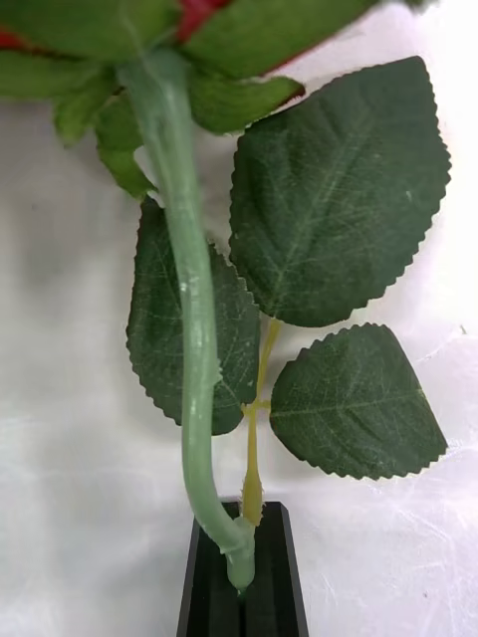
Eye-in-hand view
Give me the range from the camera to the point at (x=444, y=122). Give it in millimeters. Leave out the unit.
96
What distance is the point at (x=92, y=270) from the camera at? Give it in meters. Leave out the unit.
0.093
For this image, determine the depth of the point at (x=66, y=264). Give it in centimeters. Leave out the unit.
9.2
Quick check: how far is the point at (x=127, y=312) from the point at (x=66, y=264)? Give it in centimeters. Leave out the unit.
1.8
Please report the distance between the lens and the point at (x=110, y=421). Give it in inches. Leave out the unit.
3.8
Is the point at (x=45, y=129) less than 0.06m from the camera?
No.
